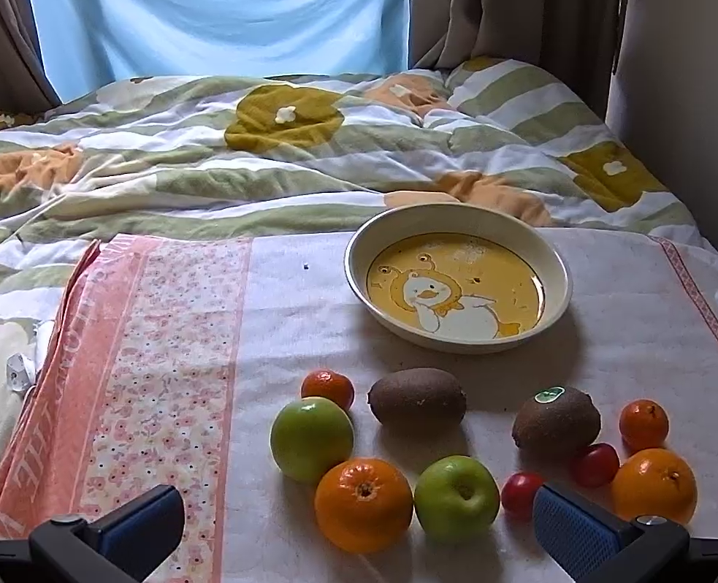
The surface at (39, 298) and the surface at (315, 501): distance?
Options: 481 mm | 713 mm | 219 mm | 324 mm
Answer: 713 mm
Give me the difference in range between the surface at (155, 96) and the surface at (665, 304), the first being farther.
Options: 782 mm | 1563 mm | 391 mm | 3124 mm
Answer: 782 mm
checking depth order, the surface at (342, 315) or the surface at (163, 70) nearer the camera?
Options: the surface at (342, 315) | the surface at (163, 70)
Answer: the surface at (342, 315)
